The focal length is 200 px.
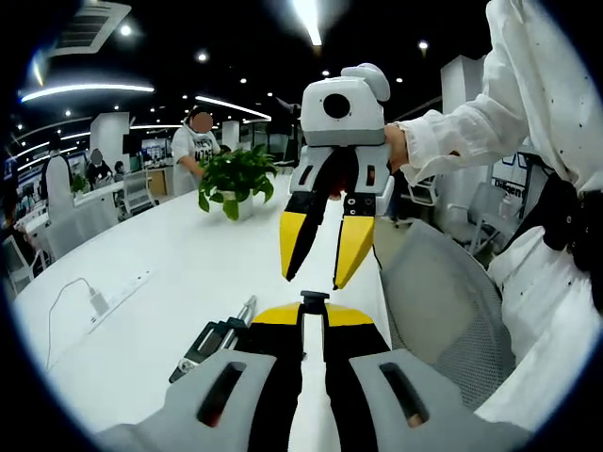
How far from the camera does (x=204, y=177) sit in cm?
70.0

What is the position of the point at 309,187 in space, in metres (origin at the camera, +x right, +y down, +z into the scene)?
(0.001, -0.026, 0.158)

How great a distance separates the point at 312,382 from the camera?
21.2 cm

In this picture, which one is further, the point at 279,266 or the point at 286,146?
the point at 286,146

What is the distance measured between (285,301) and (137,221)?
2.959ft

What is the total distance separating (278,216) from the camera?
2.793ft

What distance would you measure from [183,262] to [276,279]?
28.4cm

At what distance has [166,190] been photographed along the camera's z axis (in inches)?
153.85

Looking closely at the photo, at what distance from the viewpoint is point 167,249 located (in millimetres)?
528

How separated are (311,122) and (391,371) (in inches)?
7.19

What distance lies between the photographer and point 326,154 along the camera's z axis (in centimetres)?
17.6

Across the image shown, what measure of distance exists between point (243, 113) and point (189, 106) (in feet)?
5.716

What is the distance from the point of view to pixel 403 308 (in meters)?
0.328

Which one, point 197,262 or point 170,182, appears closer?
point 197,262

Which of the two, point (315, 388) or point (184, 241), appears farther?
point (184, 241)

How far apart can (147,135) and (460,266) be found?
22.923 feet

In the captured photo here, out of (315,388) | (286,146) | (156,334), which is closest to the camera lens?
(315,388)

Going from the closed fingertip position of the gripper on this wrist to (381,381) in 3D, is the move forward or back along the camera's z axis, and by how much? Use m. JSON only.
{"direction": "back", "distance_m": 0.071}

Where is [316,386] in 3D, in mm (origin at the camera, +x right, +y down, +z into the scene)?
(11, 233, 206)

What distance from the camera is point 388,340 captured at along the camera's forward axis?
278 millimetres

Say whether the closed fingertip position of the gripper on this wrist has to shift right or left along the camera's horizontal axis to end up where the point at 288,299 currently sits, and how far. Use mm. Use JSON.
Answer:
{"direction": "left", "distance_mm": 44}

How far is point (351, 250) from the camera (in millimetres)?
120

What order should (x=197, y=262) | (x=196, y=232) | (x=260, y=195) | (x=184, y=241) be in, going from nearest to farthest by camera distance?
(x=197, y=262), (x=184, y=241), (x=196, y=232), (x=260, y=195)

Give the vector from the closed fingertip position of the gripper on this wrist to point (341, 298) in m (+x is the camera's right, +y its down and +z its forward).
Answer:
(0.066, 0.105, 0.276)

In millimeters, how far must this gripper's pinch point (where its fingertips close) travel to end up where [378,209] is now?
86

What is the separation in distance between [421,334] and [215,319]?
370mm

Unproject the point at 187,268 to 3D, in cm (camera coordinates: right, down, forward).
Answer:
(-32.6, 13.0, 45.0)
